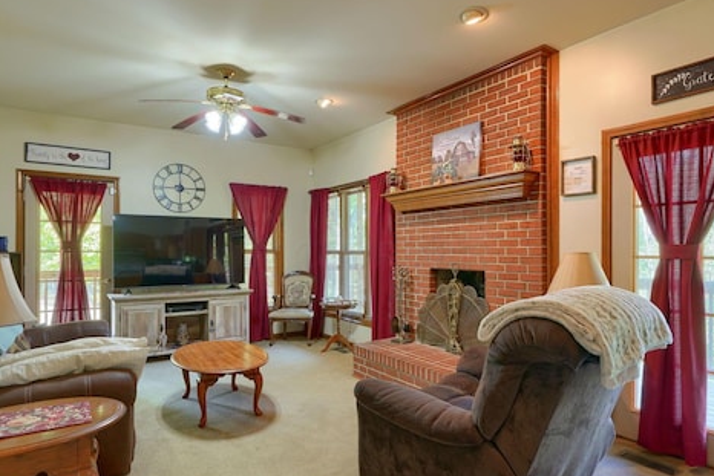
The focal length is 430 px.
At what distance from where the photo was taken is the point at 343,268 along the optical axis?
231 inches

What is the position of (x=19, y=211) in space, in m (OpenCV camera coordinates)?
(-3.54, -0.26, 4.88)

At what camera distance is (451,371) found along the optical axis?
316cm

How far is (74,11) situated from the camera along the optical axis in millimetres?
2879

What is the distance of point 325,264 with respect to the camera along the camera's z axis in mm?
6079

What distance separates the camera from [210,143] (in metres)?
5.81

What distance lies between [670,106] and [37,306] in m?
6.05

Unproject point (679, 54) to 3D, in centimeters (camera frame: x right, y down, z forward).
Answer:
(193, -109, 248)

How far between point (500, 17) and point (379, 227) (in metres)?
2.60

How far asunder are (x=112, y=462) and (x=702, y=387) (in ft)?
10.8

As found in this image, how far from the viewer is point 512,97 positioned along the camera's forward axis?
11.0 feet

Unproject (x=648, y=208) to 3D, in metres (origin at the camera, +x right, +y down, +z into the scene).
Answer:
(1.79, -0.18, 2.51)

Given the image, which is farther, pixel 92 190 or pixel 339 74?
pixel 92 190

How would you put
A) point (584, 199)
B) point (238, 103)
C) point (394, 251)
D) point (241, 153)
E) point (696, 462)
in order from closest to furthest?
point (696, 462), point (584, 199), point (238, 103), point (394, 251), point (241, 153)

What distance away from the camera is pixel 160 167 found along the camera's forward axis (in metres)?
5.53

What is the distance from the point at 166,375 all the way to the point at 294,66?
10.4ft

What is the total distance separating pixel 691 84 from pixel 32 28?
419cm

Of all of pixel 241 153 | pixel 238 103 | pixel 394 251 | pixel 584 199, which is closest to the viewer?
pixel 584 199

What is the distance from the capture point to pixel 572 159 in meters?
3.01

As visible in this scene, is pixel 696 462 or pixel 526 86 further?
pixel 526 86

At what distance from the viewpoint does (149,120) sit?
5.16 metres

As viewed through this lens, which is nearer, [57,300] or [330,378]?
[330,378]

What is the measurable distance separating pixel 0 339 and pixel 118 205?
8.89 feet
